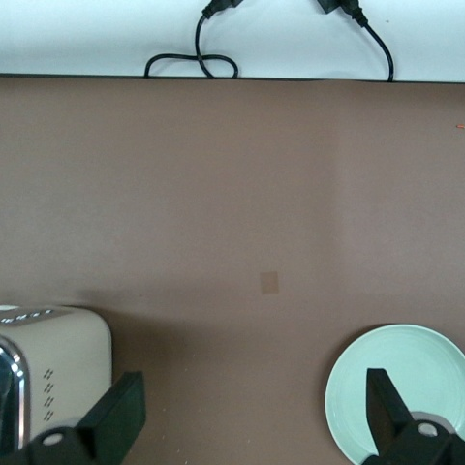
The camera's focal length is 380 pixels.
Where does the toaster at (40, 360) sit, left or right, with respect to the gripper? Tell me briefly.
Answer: The toaster at (40, 360) is positioned to the gripper's left.
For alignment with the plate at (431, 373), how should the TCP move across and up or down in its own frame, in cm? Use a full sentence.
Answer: It's 20.9 centimetres to the right and 14.7 centimetres down in the gripper's frame.
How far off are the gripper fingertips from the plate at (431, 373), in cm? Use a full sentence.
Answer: The straight-line distance between the gripper tips and the plate at (431, 373) is 40.9 centimetres.
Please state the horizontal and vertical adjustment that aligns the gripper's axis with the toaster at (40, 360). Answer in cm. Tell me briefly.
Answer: Shift 22.1 centimetres to the left and 7.3 centimetres down.
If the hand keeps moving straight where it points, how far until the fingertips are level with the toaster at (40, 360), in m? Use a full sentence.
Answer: Measured along the approach axis, the fingertips are short of the toaster at (40, 360) by 0.186 metres.
